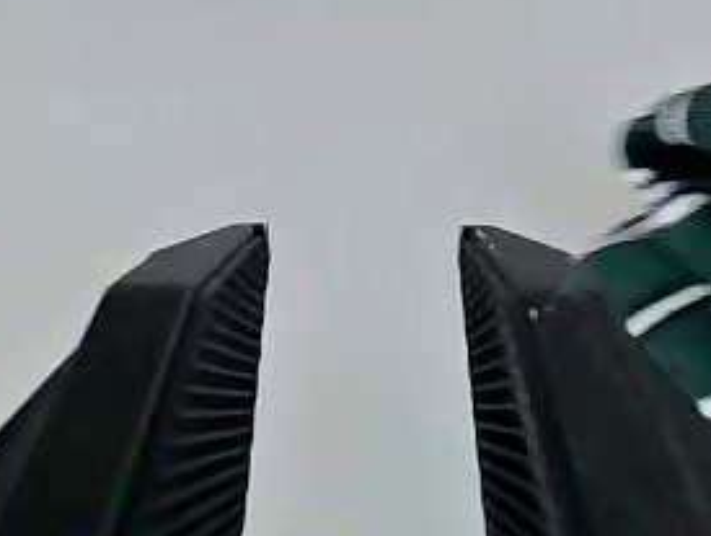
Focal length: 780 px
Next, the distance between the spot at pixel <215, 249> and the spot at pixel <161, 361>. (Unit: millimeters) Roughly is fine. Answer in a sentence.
The segment joining the spot at pixel <215, 249> and the spot at pixel <161, 361> has a length of 20mm.

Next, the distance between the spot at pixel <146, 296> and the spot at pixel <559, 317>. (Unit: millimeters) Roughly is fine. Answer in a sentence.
The segment joining the spot at pixel <146, 296> and the spot at pixel <559, 317> has a length of 38mm.

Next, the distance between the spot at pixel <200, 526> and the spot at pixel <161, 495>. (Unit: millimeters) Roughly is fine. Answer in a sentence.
The segment joining the spot at pixel <200, 526> and the spot at pixel <161, 495> has a length of 7mm.

